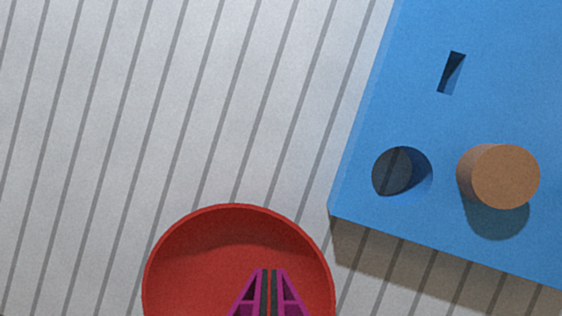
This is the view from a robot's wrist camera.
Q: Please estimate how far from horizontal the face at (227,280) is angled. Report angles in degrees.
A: 0
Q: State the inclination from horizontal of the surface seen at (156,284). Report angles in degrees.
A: 55
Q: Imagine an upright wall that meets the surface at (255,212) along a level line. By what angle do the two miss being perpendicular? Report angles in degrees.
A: 54
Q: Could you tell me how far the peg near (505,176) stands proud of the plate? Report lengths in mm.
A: 16
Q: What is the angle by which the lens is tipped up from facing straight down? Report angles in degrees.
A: 6
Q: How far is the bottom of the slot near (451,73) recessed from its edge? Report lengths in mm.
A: 14
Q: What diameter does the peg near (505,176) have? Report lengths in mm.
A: 34
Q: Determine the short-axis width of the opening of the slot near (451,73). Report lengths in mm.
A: 9
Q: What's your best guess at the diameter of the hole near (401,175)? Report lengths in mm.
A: 35
